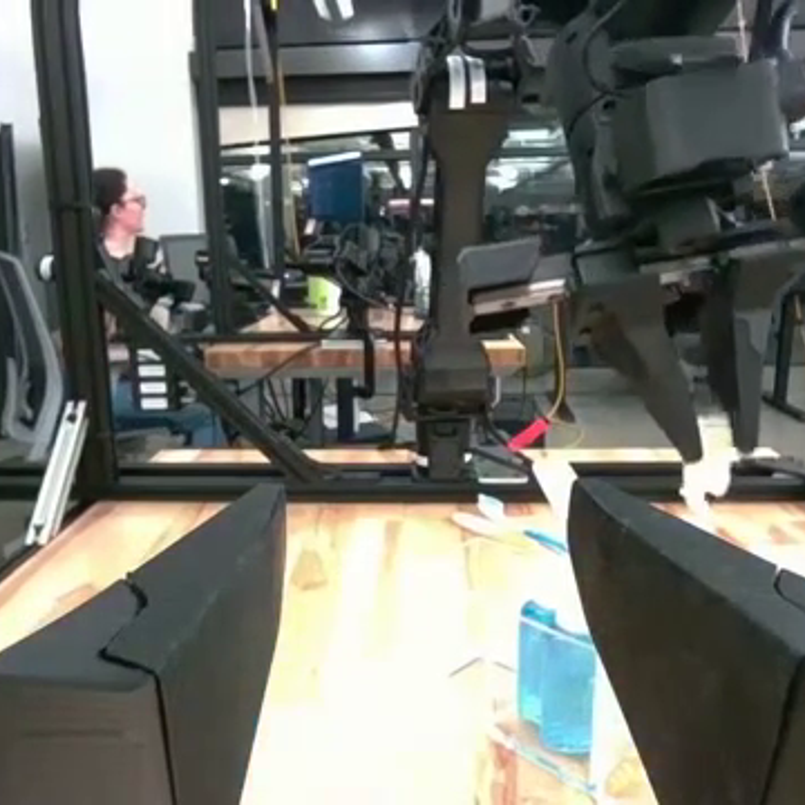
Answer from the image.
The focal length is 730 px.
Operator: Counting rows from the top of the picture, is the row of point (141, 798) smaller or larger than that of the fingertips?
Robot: Larger.
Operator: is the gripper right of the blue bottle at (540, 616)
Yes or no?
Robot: No.
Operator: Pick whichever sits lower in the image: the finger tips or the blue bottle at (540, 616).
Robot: The blue bottle at (540, 616).
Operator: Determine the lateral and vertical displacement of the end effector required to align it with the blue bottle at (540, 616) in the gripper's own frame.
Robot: Right: 78 millimeters, down: 187 millimeters.
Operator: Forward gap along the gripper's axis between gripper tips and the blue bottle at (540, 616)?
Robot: 225 millimeters.
